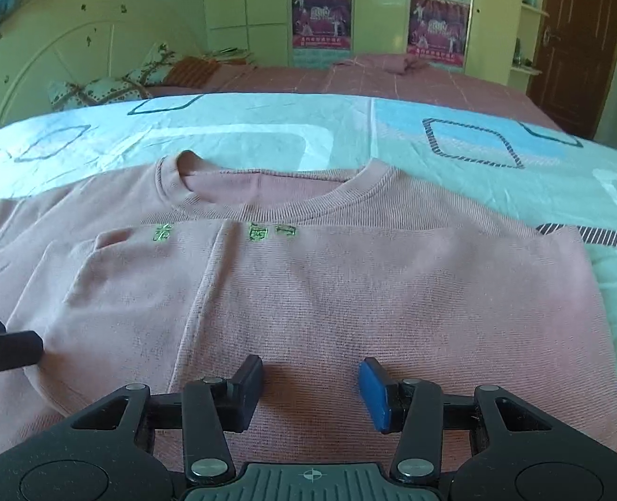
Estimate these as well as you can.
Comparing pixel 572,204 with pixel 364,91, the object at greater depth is pixel 364,91.
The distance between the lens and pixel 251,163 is 30.9 centimeters.
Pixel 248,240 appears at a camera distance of 21.8 centimeters.
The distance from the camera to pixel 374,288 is 19.0 centimeters.
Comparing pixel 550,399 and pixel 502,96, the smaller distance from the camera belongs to pixel 550,399.
